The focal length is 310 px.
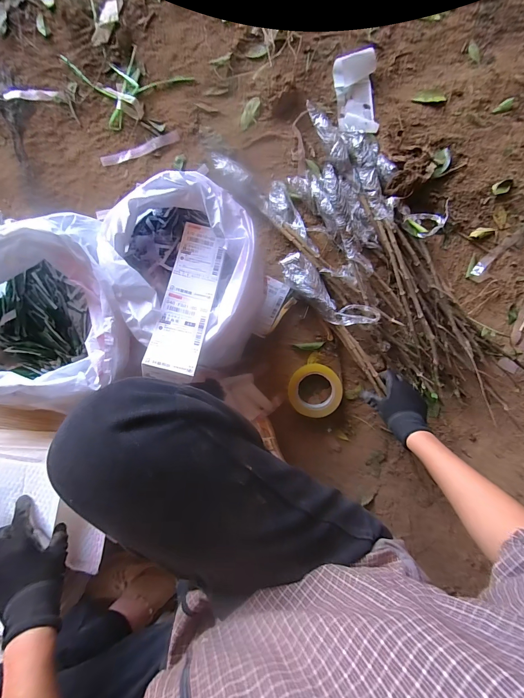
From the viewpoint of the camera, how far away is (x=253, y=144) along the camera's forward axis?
26.51 inches

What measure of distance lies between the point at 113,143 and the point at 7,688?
2.898ft

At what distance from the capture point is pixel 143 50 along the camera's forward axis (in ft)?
2.15

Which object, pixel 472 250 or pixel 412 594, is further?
pixel 472 250

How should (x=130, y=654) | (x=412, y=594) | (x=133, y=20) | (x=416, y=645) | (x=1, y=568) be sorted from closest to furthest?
(x=416, y=645) < (x=412, y=594) < (x=1, y=568) < (x=130, y=654) < (x=133, y=20)

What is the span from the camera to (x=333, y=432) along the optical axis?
27.84 inches

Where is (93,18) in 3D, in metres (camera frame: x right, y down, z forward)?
(-0.347, -0.682, 0.641)

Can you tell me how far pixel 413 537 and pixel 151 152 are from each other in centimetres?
104.7

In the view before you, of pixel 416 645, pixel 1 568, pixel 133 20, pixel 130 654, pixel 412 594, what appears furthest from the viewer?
pixel 133 20

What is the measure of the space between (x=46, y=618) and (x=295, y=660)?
0.34 metres

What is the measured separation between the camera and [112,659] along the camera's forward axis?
0.48 m

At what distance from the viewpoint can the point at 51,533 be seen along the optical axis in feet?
1.54

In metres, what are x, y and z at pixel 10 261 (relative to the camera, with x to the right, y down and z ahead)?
(-0.373, -0.130, 0.461)

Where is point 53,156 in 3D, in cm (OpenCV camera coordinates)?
(-43.8, -40.4, 65.3)

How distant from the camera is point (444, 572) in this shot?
724mm

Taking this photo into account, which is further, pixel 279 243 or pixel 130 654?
pixel 279 243

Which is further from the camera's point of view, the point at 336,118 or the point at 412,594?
the point at 336,118

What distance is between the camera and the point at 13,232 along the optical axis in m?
0.44

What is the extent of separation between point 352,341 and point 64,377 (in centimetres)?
52.4

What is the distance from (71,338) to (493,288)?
2.830 ft

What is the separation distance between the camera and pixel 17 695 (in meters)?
0.33

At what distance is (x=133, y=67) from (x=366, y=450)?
0.97 meters

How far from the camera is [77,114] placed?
65.8 cm
